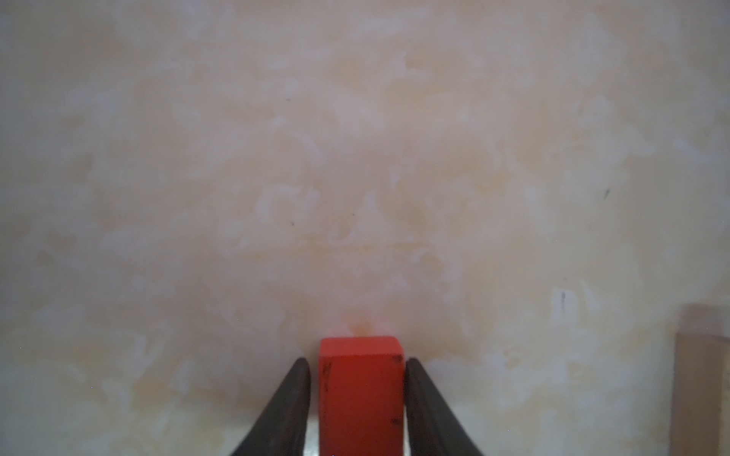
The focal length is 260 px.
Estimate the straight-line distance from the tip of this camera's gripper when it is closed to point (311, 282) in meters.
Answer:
0.035

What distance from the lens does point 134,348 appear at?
9.6cm

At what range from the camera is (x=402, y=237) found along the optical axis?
105mm

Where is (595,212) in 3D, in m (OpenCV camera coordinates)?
(0.104, -0.006, 0.111)

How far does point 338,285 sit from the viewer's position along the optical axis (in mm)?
102

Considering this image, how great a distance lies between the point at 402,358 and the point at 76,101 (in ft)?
0.491

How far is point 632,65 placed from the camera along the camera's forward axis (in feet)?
0.377

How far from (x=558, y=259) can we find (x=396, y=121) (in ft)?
0.290

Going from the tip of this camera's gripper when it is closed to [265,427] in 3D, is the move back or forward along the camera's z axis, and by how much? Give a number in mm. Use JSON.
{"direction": "back", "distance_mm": 31}

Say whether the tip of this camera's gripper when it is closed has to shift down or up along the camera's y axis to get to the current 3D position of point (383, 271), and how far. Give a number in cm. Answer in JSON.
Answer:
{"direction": "up", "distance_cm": 3.3}

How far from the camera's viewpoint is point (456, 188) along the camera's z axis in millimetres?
107

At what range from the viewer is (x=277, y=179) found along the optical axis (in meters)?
0.101

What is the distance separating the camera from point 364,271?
10.3 cm

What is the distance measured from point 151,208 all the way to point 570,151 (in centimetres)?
17.4

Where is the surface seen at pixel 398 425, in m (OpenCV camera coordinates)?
(0.014, 0.064, 0.087)

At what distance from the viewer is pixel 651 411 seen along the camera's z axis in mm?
111

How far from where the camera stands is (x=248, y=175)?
0.101m

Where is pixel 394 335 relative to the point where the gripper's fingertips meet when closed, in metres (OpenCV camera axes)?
(0.015, -0.009, 0.008)

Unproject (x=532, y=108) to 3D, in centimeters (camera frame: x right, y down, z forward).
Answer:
(7.6, -4.8, 11.1)

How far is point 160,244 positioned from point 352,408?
0.295ft

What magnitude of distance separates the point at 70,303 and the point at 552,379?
0.631 ft

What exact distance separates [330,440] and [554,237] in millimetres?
116
